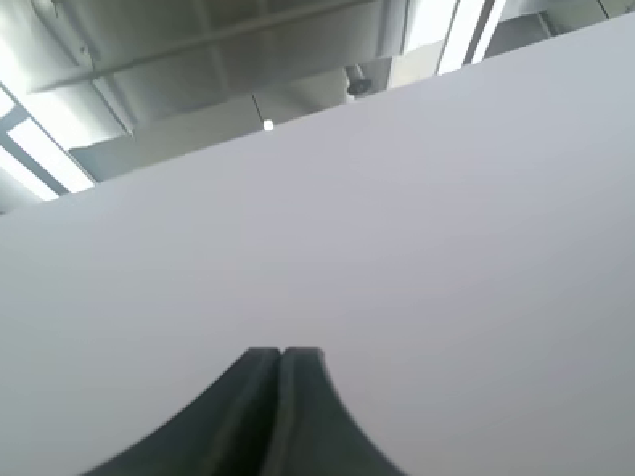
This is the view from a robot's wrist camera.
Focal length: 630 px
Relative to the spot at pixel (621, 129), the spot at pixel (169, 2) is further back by 61.5 inches.
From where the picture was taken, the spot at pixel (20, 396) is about 23.4 inches away.
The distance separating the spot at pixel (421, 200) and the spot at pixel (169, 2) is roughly 73.4 inches.
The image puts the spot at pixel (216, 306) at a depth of 24.0 inches.
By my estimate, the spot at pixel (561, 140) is 25.5 inches from the camera.
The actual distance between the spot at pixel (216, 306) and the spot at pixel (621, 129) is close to 17.9 inches.
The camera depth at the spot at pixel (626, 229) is 24.0 inches.
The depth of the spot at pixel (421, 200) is 25.0 inches.
